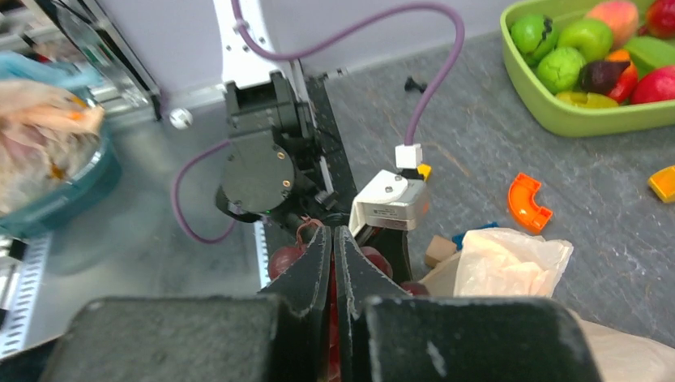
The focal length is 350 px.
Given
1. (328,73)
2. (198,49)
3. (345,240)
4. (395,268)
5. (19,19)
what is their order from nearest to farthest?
1. (345,240)
2. (395,268)
3. (198,49)
4. (328,73)
5. (19,19)

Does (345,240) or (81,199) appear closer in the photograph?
(345,240)

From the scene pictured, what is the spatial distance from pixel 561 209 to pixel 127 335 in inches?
21.59

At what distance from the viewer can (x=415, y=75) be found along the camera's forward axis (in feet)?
2.141

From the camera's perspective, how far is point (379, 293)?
0.260ft

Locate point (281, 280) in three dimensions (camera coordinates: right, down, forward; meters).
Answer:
(-0.014, 0.022, 0.088)

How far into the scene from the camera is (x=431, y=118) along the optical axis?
0.593 meters

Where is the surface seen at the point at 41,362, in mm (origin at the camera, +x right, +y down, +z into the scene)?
(-385, 223, 450)

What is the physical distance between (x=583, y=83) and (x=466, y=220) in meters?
0.271

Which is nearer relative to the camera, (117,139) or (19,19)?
(117,139)

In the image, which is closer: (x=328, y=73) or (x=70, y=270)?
(x=70, y=270)

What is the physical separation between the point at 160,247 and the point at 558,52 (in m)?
0.684

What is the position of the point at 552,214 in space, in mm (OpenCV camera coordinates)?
(280, 31, 454)

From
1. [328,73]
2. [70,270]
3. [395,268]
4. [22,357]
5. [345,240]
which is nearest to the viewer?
[345,240]

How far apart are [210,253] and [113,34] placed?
40.6 cm

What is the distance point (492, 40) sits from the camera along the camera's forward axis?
67.5 centimetres

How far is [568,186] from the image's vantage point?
0.490 m

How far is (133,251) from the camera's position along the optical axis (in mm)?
529

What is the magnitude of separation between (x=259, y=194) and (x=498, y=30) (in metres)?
0.652

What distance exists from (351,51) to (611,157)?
497mm

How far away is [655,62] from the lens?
529 mm

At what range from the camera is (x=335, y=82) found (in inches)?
26.58

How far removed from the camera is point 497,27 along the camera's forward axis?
0.724 meters
